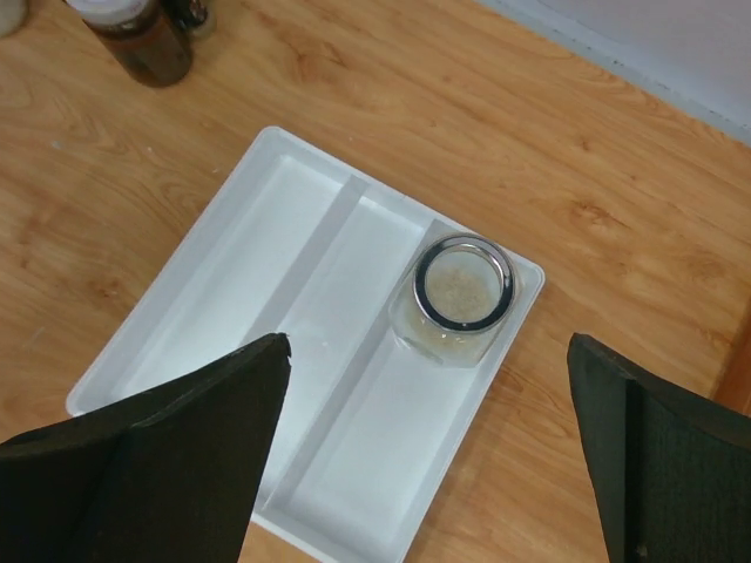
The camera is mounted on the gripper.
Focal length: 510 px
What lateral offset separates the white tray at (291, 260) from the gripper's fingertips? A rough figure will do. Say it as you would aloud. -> One hundred thirty millimetres to the left
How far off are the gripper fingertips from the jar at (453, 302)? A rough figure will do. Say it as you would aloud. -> One hundred eighty-two millimetres
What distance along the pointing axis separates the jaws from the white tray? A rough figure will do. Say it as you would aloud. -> Two hundred fourteen millimetres
